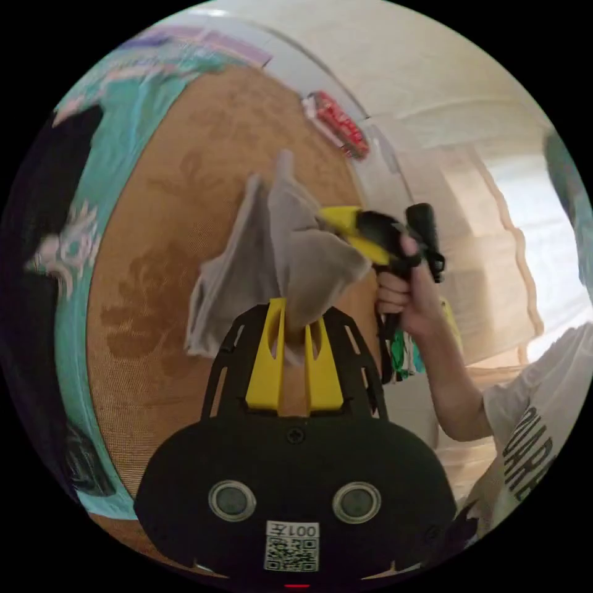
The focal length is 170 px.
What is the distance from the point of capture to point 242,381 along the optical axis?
69mm

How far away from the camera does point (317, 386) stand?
0.225ft

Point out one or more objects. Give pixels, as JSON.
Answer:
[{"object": "teal patterned sheet", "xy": [111, 123]}, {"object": "brown flowered mat", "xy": [154, 247]}, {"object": "gray long-sleeve shirt", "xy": [265, 247]}]

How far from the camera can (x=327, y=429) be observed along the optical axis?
0.048 meters

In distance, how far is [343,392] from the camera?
67 millimetres

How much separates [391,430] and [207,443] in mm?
62

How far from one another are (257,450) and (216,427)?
16 mm

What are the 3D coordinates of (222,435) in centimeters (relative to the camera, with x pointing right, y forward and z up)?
(-2.6, 4.4, -4.4)

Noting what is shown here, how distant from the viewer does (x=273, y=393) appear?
0.065 metres

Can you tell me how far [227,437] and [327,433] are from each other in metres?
0.033

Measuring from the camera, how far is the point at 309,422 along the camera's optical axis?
0.165 ft

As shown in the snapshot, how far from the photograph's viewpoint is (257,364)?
7.6 cm

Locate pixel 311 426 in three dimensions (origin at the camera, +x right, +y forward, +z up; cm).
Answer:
(0.3, 4.9, -4.1)

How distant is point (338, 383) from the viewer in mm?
70
